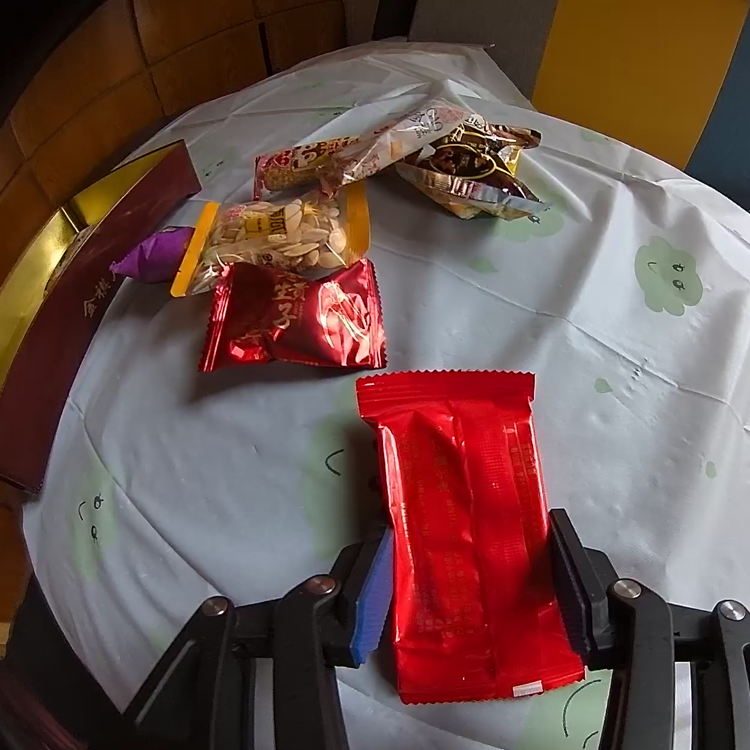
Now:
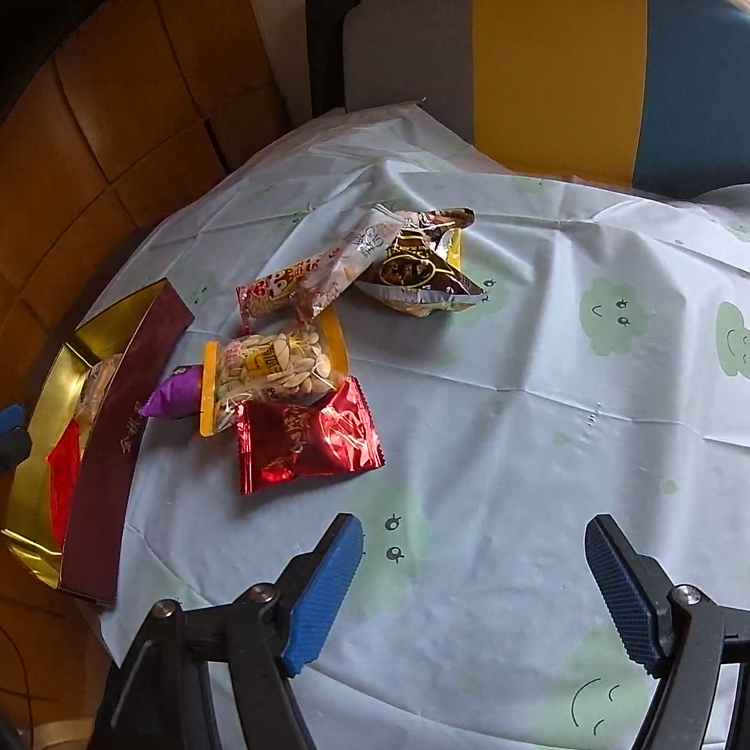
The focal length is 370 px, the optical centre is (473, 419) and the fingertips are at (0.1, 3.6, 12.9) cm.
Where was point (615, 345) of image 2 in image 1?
[668, 305]
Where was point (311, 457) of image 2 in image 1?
[297, 339]
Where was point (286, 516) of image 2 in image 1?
[247, 408]
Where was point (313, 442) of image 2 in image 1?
[303, 319]
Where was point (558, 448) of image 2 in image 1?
[597, 395]
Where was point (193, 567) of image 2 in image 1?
[124, 457]
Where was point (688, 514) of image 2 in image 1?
[721, 507]
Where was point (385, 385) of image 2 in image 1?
[405, 279]
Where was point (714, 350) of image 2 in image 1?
out of view
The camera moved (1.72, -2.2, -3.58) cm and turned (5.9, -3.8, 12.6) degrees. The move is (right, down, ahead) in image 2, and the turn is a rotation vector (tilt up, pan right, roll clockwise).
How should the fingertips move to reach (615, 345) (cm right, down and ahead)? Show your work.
Same point in image 1: (668, 305)
Lens distortion: too large to triangulate
Depth by eye: about 20.6 cm
Right of the camera: about 8.5 cm
Down from the camera: about -4.4 cm
From the fingertips = (right, down, depth) - fingertips = (8.5, -4.4, 20.6) - (0.1, 3.6, 12.9) = (8.4, -8.0, 7.7) cm
Is that point where the fingertips would close? no
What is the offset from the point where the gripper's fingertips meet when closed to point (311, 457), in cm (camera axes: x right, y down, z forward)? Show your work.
Same point in image 1: (297, 339)
Lens distortion: too large to triangulate
Depth by eye: about 16.8 cm
Right of the camera: about -7.9 cm
Down from the camera: about 1.9 cm
From the fingertips = (right, down, depth) - fingertips = (-7.9, 1.9, 16.8) - (0.1, 3.6, 12.9) = (-8.0, -1.7, 3.9) cm
Is that point where the fingertips would close? no
